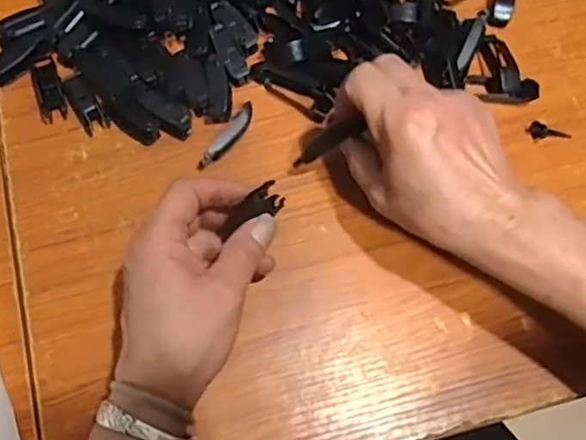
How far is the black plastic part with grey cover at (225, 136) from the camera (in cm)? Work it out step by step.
Endpoints: (252, 106), (198, 169)
True span ≈ 5.9 cm
Span in the image = √((252 − 198)² + (169 − 106)²) = 83 px
Focal length ≈ 600 px
Depth = focal length × true span / span in the image = 600 × 5.9 / 83 = 42.7 cm
